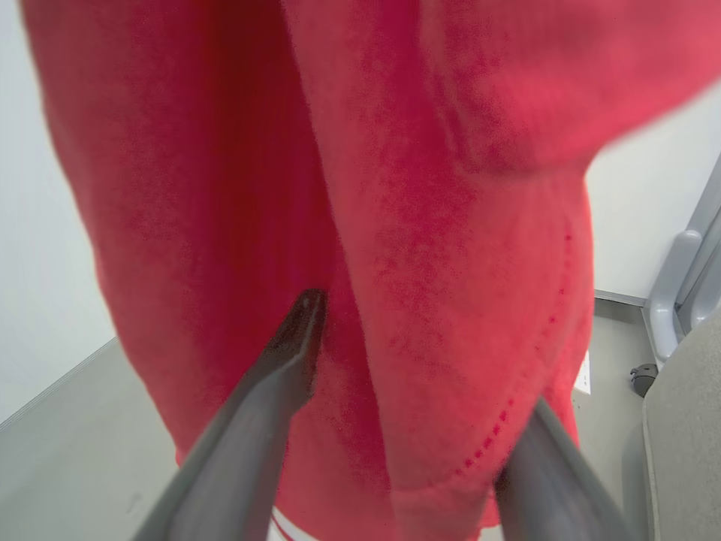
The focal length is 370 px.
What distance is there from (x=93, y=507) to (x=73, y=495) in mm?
47

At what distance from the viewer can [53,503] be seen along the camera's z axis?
0.534 meters

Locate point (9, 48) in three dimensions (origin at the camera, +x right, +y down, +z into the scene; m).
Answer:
(-0.462, -0.292, 0.469)

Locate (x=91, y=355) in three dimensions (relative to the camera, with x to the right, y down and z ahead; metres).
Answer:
(-0.485, 0.153, 0.666)

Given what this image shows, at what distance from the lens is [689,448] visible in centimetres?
33.6

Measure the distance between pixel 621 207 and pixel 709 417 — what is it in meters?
0.427

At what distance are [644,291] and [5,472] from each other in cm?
116.8

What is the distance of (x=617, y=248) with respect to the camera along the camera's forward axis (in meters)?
0.676

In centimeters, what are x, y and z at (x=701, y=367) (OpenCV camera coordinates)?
(35.2, 10.1, 36.1)

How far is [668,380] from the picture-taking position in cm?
42.1

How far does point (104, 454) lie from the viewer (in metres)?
0.597

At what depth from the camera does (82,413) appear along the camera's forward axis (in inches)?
26.24

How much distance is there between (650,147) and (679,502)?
515 millimetres

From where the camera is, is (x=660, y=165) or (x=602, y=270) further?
(x=602, y=270)

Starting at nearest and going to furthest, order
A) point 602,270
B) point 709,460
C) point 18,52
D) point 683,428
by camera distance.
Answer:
1. point 709,460
2. point 683,428
3. point 18,52
4. point 602,270

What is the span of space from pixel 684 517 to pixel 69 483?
0.787 metres

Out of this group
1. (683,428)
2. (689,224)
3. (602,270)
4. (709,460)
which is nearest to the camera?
(709,460)

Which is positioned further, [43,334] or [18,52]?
[43,334]

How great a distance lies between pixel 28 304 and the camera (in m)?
0.560

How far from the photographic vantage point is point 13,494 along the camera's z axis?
0.548m

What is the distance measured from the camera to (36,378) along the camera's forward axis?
1.941ft

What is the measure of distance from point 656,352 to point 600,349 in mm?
100

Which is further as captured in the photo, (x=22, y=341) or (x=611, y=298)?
(x=611, y=298)
